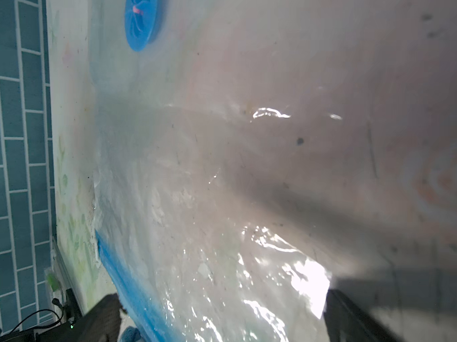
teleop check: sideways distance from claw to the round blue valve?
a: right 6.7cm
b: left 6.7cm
b
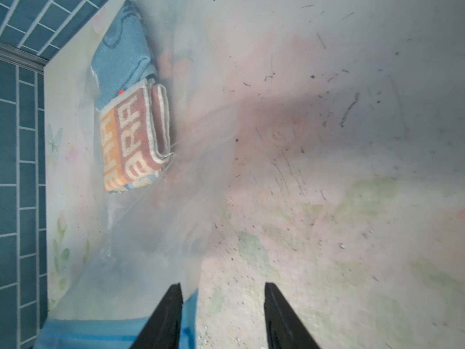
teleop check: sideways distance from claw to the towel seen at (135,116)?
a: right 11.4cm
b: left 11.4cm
b
